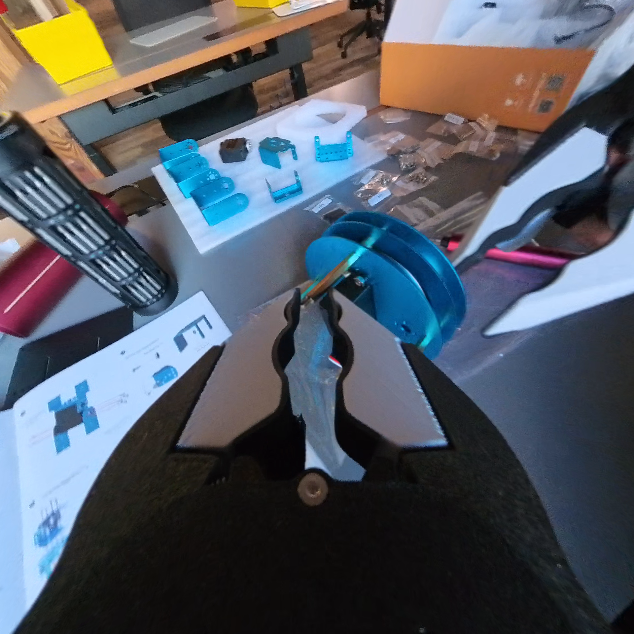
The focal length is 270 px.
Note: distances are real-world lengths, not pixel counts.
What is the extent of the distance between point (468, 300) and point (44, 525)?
0.396 m

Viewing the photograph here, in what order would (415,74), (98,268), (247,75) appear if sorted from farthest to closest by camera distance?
1. (247,75)
2. (415,74)
3. (98,268)

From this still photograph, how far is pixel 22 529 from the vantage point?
0.661ft

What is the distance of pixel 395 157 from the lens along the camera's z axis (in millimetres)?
402

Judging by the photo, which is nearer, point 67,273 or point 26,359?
point 26,359

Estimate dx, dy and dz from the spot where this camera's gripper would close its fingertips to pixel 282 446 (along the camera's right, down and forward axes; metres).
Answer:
(-0.028, 0.117, 0.058)

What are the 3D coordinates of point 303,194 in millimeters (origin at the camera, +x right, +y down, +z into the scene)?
(-20, -175, 380)

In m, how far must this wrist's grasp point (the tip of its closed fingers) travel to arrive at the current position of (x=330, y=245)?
0.037

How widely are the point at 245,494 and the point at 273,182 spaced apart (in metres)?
0.430

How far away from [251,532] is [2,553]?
0.975 feet

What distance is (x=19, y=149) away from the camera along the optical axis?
0.176m

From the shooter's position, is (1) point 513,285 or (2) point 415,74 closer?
(1) point 513,285

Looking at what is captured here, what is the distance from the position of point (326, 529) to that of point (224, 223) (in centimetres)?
38.6

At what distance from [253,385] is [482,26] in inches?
27.75

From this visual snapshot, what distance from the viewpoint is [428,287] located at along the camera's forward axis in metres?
0.148

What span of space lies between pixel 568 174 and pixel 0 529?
44.3cm

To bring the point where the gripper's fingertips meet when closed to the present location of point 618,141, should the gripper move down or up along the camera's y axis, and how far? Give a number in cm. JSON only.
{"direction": "up", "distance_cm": 7.3}

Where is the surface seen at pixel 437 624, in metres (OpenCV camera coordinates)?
(0.017, 0.043, 0.037)

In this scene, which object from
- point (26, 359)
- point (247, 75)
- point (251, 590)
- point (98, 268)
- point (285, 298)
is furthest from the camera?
point (247, 75)

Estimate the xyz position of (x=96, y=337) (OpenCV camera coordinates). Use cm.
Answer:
(-24.7, 2.3, 29.8)

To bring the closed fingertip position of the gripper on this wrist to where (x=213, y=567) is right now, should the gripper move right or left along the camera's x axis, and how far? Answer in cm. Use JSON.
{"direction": "left", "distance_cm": 1.6}

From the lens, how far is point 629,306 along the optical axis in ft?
0.758

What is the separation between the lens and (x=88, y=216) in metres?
0.218

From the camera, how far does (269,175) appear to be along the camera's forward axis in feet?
1.371

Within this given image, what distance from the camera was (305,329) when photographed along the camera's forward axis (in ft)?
0.848

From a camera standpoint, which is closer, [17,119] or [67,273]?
[17,119]

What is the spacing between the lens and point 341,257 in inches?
6.62
